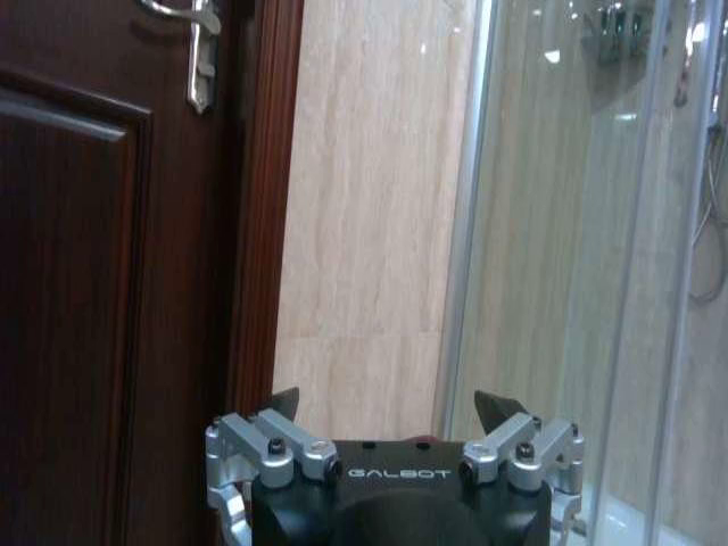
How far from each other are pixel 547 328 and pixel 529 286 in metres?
0.080

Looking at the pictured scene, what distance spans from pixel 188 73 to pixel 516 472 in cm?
67.2

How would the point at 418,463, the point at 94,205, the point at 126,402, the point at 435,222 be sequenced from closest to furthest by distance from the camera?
the point at 418,463 → the point at 94,205 → the point at 126,402 → the point at 435,222

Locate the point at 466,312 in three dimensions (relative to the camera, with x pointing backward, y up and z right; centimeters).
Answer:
(-94.1, -6.7, 24.4)

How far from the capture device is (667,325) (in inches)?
26.52

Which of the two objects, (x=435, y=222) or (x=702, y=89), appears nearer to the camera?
(x=702, y=89)

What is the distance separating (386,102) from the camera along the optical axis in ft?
2.533

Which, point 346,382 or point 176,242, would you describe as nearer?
point 176,242

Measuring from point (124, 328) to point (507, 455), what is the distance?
63.6 cm

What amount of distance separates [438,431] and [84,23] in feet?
2.981

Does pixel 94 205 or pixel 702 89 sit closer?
pixel 94 205

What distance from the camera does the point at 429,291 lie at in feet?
3.003

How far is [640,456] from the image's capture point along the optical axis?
68.6 centimetres

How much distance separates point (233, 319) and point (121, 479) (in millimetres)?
272

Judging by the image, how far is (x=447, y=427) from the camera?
0.940 metres

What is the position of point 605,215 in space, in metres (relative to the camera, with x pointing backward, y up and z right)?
(-0.734, 0.091, 0.465)

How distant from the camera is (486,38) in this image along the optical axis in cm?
93.4

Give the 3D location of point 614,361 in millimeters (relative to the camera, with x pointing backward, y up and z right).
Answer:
(-707, -120, 466)

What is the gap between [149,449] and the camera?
0.630m

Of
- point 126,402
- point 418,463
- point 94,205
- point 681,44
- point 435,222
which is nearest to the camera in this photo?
point 418,463

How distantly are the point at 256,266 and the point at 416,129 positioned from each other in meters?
0.440

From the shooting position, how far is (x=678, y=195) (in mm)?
671

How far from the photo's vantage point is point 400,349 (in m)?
0.870
